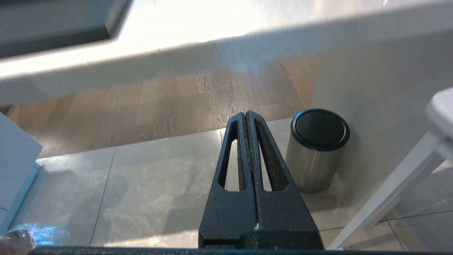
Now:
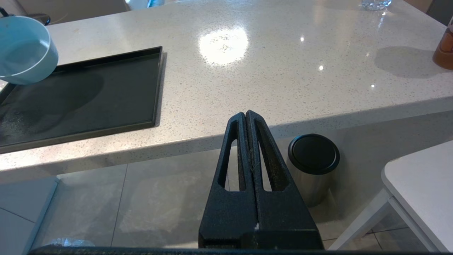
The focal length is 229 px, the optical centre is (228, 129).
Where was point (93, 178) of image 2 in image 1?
[77, 164]
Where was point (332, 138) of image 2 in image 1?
[340, 114]
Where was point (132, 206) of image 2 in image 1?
[118, 193]
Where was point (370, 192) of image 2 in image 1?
[387, 169]
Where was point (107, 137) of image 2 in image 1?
[44, 57]
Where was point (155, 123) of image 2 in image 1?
[112, 40]
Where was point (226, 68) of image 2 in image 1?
out of view
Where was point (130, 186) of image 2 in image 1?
[117, 172]
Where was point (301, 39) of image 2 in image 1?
out of view
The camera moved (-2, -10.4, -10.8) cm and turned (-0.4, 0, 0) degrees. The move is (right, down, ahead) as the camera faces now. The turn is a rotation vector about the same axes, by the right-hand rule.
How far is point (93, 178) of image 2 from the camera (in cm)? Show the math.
Same point in image 1: (77, 164)
Lens distortion: small
Without the rotation = (77, 164) rotated by (0.4, 0, 0) degrees = (77, 162)
Disparity in x = 77 - 93 = -16 px
Pixels from centre = 77 - 228 = -151 px
Depth = (focal length * move right - pixels from centre * move ahead) / disparity = (229 * (-2) - (-151) * (-10.8)) / (-16) = (-458 - 1630.8) / (-16) = -2088.8 / (-16) = 130.6 cm
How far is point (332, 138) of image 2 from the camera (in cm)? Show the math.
Same point in image 1: (340, 114)
Lens distortion: small
Without the rotation = (340, 114) rotated by (0.4, 0, 0) degrees = (340, 112)
Disparity in y = 112 - 138 = -26 px
Pixels from centre = 112 - 129 = -17 px
Depth = (focal length * move down - pixels from centre * move ahead) / disparity = (229 * (-10.4) - (-17) * (-10.8)) / (-26) = (-2381.6 - 183.6) / (-26) = -2565.2 / (-26) = 98.7 cm
